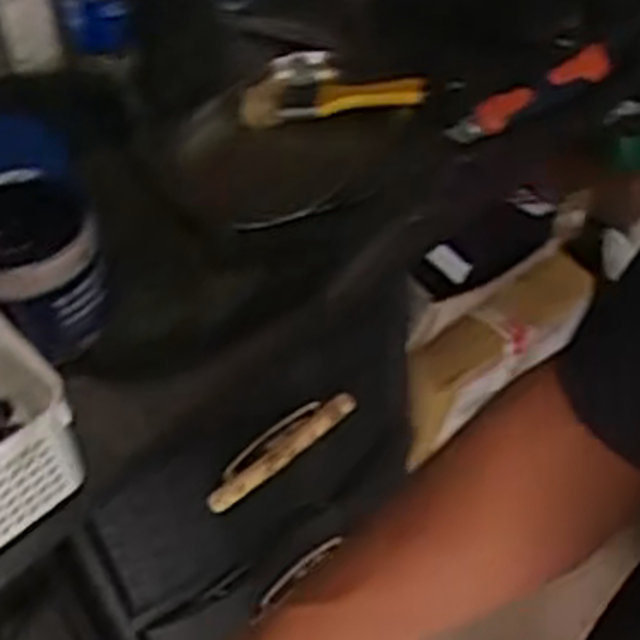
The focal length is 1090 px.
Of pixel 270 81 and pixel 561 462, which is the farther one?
pixel 270 81

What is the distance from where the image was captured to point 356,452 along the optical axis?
97.2 cm

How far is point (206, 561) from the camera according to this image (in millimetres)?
902

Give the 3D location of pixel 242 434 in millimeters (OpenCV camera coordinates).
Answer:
(-59, 88, 830)

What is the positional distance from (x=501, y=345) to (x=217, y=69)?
43.1 centimetres

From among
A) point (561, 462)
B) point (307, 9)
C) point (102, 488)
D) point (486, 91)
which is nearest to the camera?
point (561, 462)

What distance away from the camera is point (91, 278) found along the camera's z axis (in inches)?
28.77

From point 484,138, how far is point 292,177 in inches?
6.38

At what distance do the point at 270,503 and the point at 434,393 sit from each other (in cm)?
28.5

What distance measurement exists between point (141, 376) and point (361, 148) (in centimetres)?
28.5

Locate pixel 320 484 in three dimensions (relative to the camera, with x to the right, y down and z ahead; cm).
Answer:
(0.0, 14.5, 95.7)

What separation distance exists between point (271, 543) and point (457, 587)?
18.63 inches

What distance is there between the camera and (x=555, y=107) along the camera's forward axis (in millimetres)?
900

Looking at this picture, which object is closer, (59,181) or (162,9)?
(59,181)

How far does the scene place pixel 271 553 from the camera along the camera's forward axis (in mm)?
958

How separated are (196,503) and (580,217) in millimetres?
690

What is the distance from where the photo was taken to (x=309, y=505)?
959mm

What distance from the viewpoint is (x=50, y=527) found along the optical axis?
0.684 metres

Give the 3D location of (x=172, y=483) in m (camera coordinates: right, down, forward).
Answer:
(-0.109, 0.120, 0.801)

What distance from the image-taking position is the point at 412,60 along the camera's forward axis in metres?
1.012

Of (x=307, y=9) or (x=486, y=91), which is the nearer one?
(x=486, y=91)

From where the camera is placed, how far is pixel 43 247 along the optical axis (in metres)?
0.791

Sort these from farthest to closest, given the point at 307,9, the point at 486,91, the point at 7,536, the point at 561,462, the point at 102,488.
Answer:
the point at 307,9 > the point at 486,91 > the point at 102,488 > the point at 7,536 > the point at 561,462
